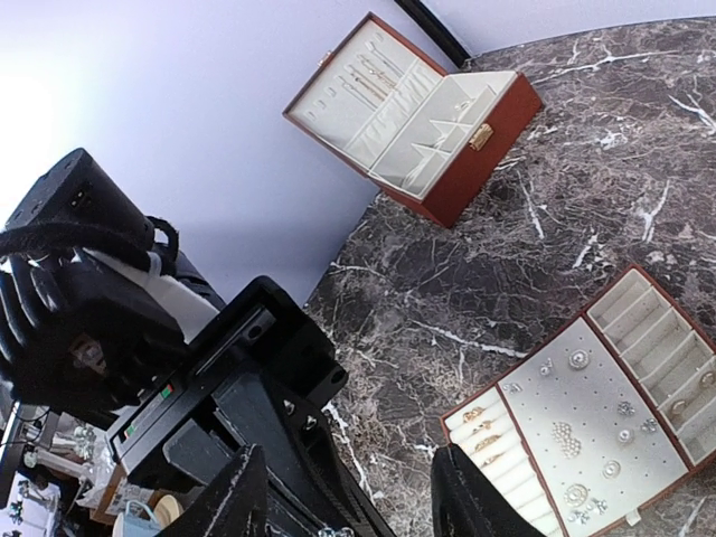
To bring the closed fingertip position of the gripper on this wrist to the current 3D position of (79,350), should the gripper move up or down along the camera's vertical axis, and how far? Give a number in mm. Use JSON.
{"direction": "up", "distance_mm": 33}

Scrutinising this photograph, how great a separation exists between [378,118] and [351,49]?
124 millimetres

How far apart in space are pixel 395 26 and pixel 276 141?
0.35 meters

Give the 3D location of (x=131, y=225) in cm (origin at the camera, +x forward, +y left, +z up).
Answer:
(15.9, 10.1, 2.0)

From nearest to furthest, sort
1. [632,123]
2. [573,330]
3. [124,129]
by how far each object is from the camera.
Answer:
1. [573,330]
2. [632,123]
3. [124,129]

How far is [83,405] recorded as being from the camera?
8.2 cm

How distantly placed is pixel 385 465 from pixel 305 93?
53.2 centimetres

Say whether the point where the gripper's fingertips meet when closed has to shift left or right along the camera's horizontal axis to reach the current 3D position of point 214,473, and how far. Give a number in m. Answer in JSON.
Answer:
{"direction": "left", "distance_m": 0.045}

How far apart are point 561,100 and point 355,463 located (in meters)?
0.52

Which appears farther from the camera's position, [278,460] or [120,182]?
[120,182]

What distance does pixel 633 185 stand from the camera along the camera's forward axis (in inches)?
11.46

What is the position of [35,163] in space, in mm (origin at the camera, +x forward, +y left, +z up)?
(453, 496, 167)

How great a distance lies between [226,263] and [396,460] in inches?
16.97

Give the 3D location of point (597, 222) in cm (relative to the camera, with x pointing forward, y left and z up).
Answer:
(30.9, -23.7, 4.5)

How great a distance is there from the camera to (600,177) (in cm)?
32.8

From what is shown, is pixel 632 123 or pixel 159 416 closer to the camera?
pixel 159 416

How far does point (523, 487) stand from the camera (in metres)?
0.22

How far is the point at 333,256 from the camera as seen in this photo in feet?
2.34

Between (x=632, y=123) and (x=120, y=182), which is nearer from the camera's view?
(x=632, y=123)

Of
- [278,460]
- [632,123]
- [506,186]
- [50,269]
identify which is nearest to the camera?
[50,269]

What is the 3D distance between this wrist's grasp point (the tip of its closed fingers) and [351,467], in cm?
33.9

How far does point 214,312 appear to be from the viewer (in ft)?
0.53

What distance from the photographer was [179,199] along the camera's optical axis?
577 mm

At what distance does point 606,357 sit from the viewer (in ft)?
0.75

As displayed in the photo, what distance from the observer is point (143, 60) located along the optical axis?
1.626 ft

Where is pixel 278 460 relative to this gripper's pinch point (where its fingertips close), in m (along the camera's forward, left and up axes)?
(0.017, 0.023, -0.009)

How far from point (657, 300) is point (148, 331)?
0.31m
